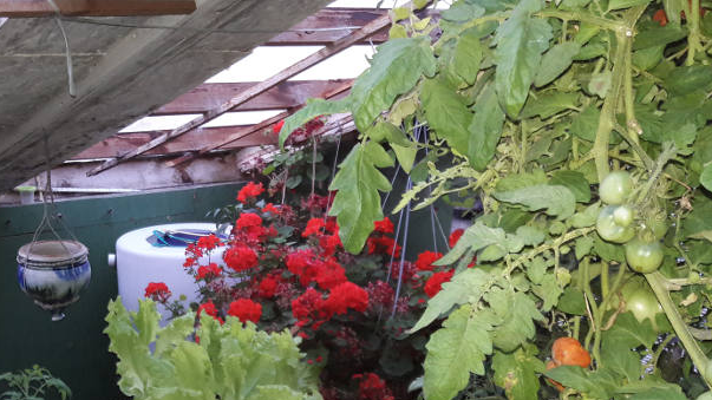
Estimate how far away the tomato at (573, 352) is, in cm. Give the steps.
Edges: (550, 357), (591, 357)
True size ≈ 5.4 cm
Size in the image = 591 − 550 = 41 px
Focal length ≈ 860 px
Depth = focal length × true size / size in the image = 860 × 5.4 / 41 = 113.3 cm
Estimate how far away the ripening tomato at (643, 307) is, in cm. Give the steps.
Edges: (624, 305), (660, 305)
True size ≈ 4.6 cm
Size in the image = 660 − 624 = 36 px
Depth = focal length × true size / size in the image = 860 × 4.6 / 36 = 109.9 cm
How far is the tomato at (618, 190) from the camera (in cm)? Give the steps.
Edges: (598, 187), (634, 187)
True size ≈ 4.5 cm
Size in the image = 634 − 598 = 36 px
Depth = focal length × true size / size in the image = 860 × 4.5 / 36 = 107.5 cm
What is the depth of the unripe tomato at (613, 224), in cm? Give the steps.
Edges: (596, 224), (634, 224)
True size ≈ 4.8 cm
Size in the image = 634 − 596 = 38 px
Depth = focal length × true size / size in the image = 860 × 4.8 / 38 = 108.6 cm
